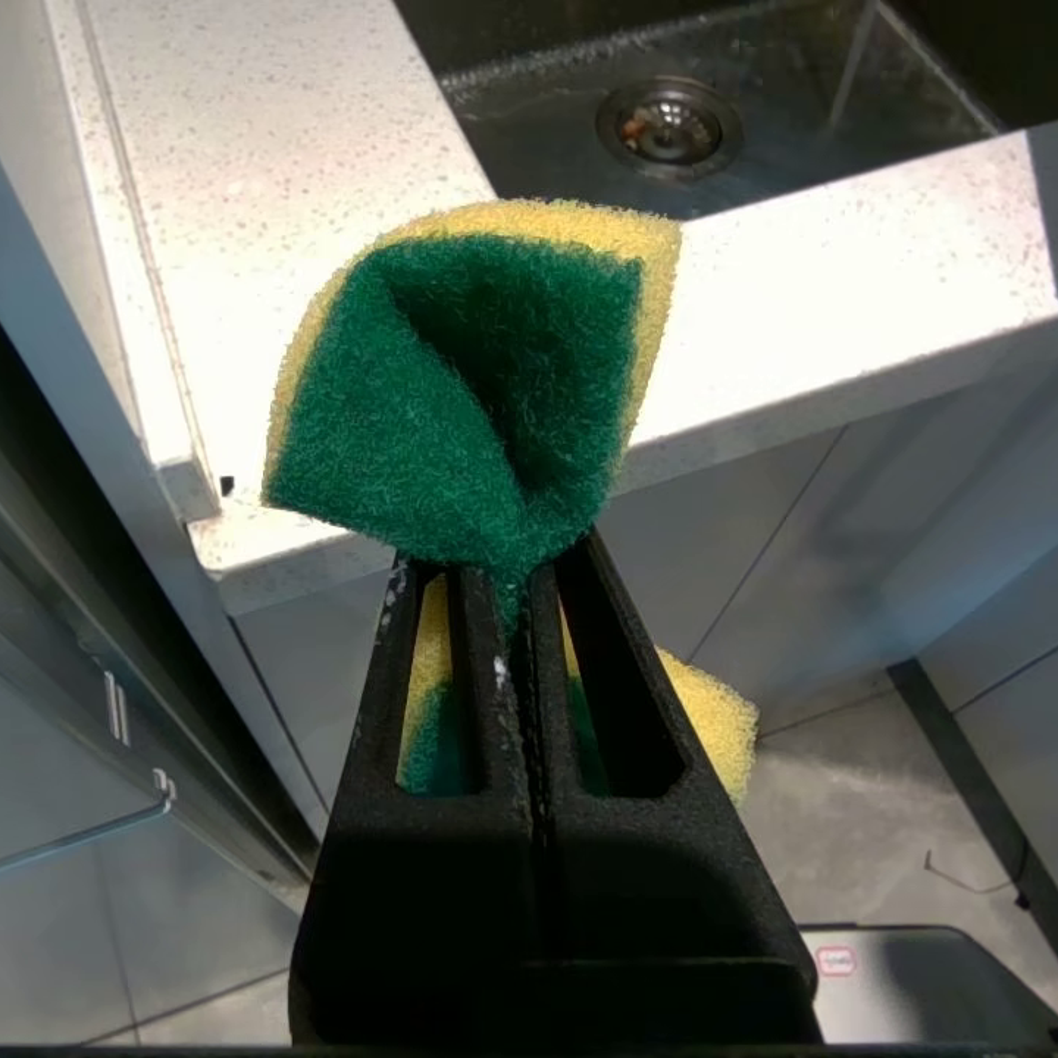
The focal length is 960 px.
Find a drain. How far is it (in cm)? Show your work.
Location: (667, 122)
Endpoints: (597, 116), (744, 137)
Apparent size = √((744 - 597)² + (137 - 116)²) = 148 px
True size ≈ 12.0 cm
Distance = focal length × true size / apparent size = 960 × 12.0 / 148 = 77.8 cm
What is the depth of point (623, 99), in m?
0.80
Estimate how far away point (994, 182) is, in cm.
42.0
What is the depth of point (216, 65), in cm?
45.7
